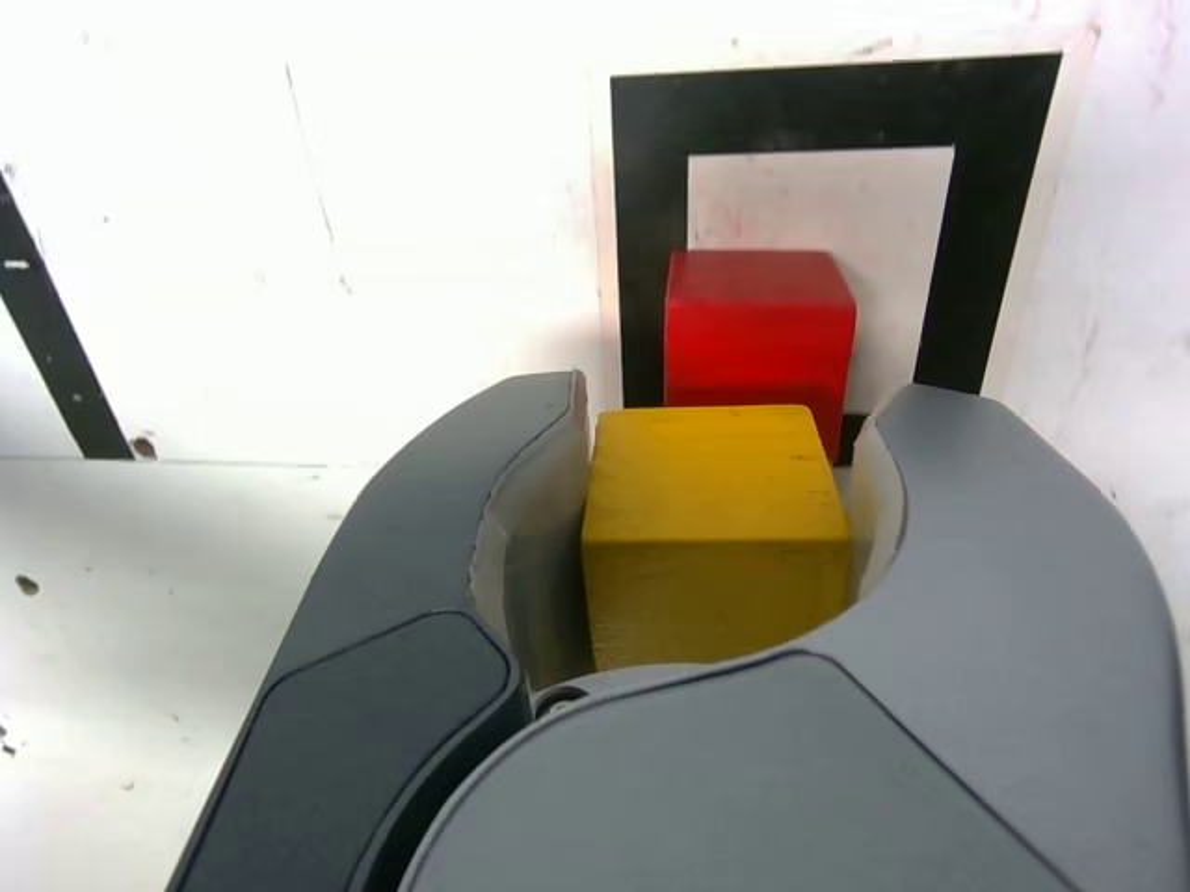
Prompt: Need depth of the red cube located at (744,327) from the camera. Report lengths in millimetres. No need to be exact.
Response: 152 mm

